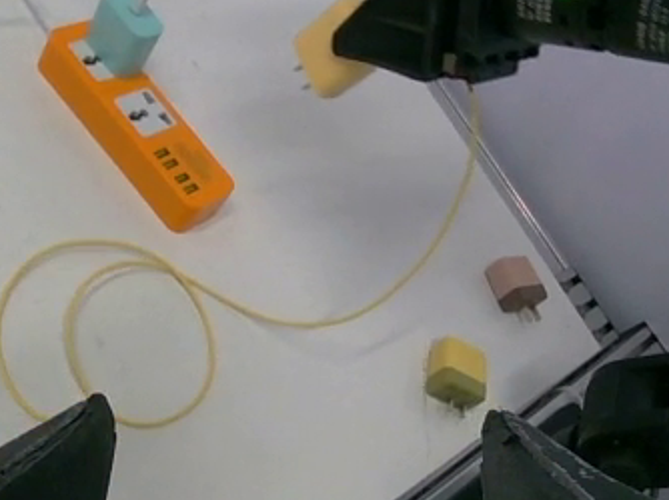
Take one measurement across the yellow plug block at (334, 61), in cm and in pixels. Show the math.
Real size ≈ 4.7 cm
Opposite edges: (326, 10), (340, 92)
Size in the image = sqrt((340 - 326)^2 + (92 - 10)^2) = 83 px
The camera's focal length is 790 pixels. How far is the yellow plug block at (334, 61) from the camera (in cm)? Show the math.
Distance from the camera = focal length * real size / size in the image = 790 * 4.7 / 83 = 44.7 cm
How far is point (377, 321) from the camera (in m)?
0.613
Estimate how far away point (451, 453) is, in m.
0.592
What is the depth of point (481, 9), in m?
0.363
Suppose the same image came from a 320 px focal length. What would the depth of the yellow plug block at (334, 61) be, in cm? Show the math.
Distance from the camera = focal length * real size / size in the image = 320 * 4.7 / 83 = 18.1 cm
